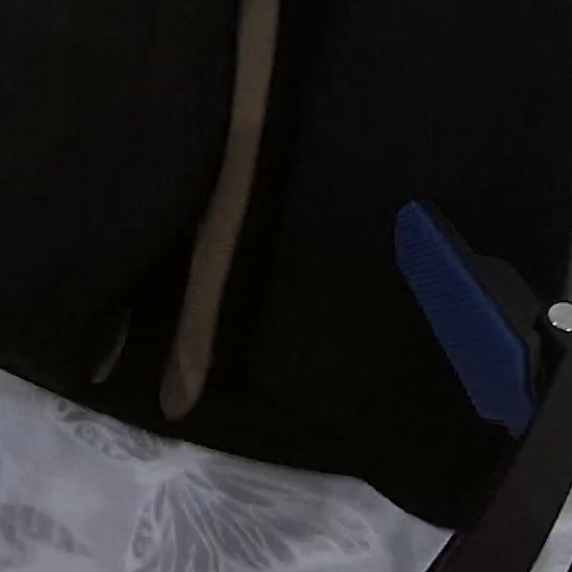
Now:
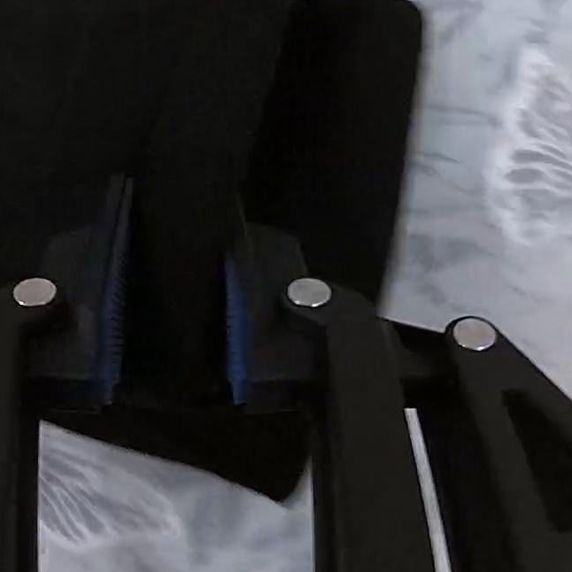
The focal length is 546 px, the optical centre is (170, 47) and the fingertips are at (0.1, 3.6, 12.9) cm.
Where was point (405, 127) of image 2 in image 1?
out of view
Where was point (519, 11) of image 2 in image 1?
out of view
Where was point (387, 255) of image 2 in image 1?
out of view
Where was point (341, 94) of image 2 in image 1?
out of view
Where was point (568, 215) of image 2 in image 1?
out of view
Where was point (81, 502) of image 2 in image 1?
[267, 530]
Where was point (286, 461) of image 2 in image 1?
[473, 488]
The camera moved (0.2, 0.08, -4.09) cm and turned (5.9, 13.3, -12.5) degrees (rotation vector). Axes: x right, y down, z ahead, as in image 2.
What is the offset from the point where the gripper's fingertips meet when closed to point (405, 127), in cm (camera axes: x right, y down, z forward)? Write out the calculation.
In image 1: out of view, so can't triangulate
Estimated depth: about 18.8 cm
Right of the camera: about 8.7 cm
Down from the camera: about 3.0 cm
Offset = (right, down, depth) - fingertips = (8.7, 3.0, 18.8) - (0.1, 3.6, 12.9) = (8.6, -0.6, 5.9) cm
Between the fingers? no
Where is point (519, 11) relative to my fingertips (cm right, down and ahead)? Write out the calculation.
In image 1: out of view, so can't triangulate
Estimated depth: about 21.5 cm
Right of the camera: about 16.2 cm
Down from the camera: about -1.7 cm
Offset = (right, down, depth) - fingertips = (16.2, -1.7, 21.5) - (0.1, 3.6, 12.9) = (16.1, -5.3, 8.6) cm
Between the fingers? no
